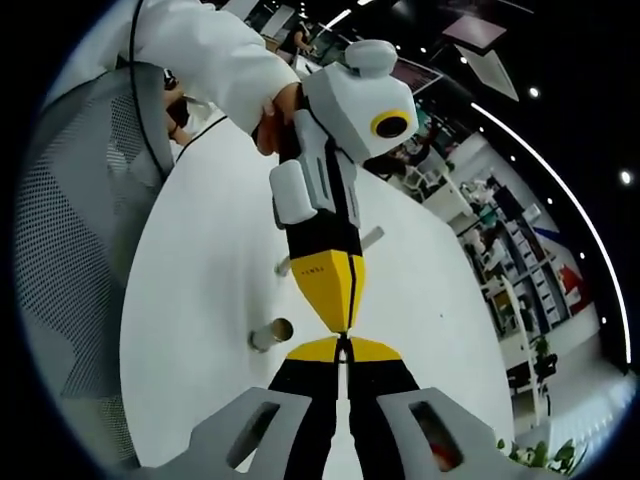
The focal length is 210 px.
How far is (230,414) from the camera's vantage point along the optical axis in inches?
1.67

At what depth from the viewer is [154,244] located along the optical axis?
0.171 metres

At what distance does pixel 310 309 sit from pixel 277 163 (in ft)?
0.936

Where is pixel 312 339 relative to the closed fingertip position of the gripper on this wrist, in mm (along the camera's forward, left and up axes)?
(108, 28, -49)

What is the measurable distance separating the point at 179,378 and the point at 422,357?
1.243ft

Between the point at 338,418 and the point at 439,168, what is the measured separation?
3.255m

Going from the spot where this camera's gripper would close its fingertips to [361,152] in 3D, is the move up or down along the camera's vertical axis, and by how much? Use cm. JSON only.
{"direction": "up", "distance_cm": 13.5}

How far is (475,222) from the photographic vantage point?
3.112 m

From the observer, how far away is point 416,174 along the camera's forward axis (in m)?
2.264

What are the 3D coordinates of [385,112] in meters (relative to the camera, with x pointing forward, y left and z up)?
(0.113, -0.033, 0.084)

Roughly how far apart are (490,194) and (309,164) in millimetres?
4537

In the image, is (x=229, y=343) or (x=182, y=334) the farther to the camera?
(x=229, y=343)

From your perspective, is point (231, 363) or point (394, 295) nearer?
point (231, 363)

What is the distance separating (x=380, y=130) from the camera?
128mm

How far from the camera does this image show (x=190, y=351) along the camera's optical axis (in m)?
0.145

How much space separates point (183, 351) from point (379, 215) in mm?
490

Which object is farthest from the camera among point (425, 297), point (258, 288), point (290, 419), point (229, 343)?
point (425, 297)

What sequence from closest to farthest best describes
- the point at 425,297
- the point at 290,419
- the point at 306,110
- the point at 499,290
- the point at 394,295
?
1. the point at 290,419
2. the point at 306,110
3. the point at 394,295
4. the point at 425,297
5. the point at 499,290

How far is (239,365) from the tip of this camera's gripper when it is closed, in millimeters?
117

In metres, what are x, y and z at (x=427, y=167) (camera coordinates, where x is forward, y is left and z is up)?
(2.284, -1.149, 0.948)

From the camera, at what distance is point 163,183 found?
22.4 centimetres

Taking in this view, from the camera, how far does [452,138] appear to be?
456.9cm

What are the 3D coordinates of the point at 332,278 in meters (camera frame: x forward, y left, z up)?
(0.107, 0.000, -0.017)

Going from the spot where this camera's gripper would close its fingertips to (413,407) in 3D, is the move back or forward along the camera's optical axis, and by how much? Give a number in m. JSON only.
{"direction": "back", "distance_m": 0.077}

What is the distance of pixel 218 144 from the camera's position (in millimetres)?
312

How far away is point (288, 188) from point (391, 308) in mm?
313
